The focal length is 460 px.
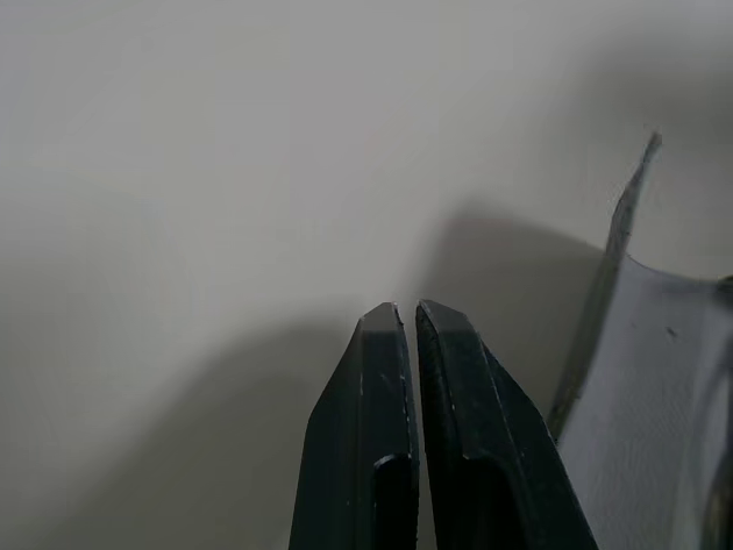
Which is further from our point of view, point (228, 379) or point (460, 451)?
point (228, 379)

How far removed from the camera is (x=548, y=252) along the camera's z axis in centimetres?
12.4

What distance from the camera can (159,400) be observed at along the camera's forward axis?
0.10 metres

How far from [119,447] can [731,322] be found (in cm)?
14.3

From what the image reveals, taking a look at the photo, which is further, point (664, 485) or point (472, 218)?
point (472, 218)

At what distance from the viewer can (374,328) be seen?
0.08 meters

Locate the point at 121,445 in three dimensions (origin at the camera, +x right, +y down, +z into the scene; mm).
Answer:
(-49, 34, 90)

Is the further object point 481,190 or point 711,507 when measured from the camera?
point 481,190

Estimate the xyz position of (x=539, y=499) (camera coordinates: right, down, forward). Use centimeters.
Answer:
(2.1, 2.8, 5.6)

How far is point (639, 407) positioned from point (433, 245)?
2.44 inches

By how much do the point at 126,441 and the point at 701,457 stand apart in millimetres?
121

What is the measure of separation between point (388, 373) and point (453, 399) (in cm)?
1.1

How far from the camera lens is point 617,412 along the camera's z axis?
101mm

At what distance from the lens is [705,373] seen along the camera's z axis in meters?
0.11

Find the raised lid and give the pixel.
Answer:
[630,216]

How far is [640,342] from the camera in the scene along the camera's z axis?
0.358 ft

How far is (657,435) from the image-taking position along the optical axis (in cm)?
10.0

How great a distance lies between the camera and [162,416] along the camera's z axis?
0.306 feet
